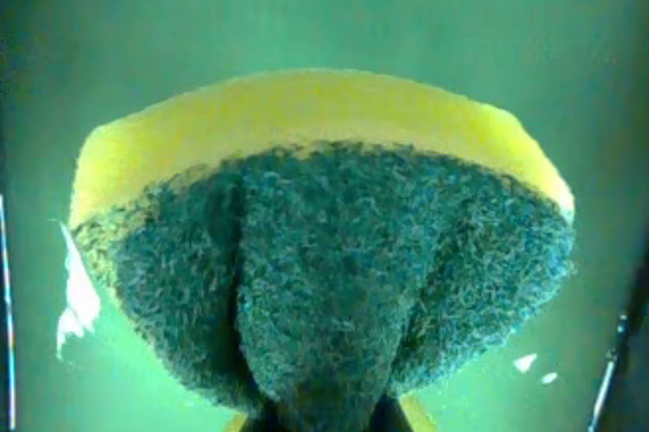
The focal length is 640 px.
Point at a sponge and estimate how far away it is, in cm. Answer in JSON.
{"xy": [320, 214], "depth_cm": 6.4}
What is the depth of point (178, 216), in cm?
6.4
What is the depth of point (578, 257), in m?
0.175
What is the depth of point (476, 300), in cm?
7.5
